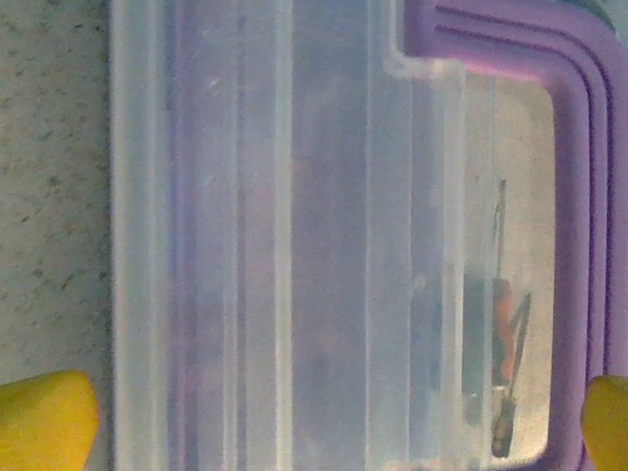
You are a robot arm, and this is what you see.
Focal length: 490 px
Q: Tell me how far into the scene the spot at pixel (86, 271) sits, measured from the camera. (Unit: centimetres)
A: Around 21.2 cm.
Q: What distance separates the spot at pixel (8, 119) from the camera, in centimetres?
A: Around 18.9 cm.
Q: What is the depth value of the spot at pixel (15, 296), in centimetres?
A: Around 19.4 cm.
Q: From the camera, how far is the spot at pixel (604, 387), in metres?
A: Around 0.085 m.
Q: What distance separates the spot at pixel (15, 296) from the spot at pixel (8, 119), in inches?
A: Around 2.7 in.
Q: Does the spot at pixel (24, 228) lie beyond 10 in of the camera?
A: No.
